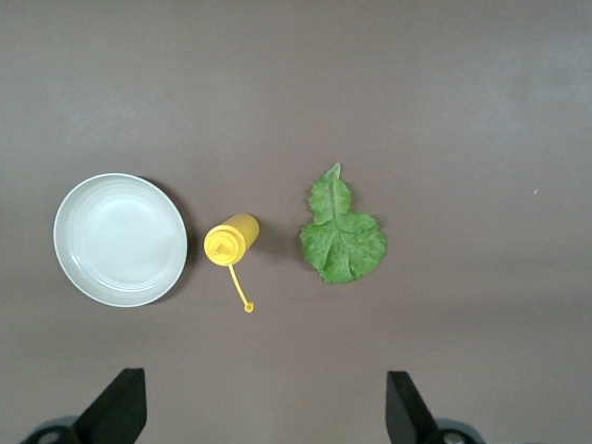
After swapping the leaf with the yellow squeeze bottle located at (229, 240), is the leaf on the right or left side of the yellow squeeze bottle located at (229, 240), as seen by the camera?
Left.
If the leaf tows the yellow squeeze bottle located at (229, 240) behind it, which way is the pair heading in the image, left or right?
Right.
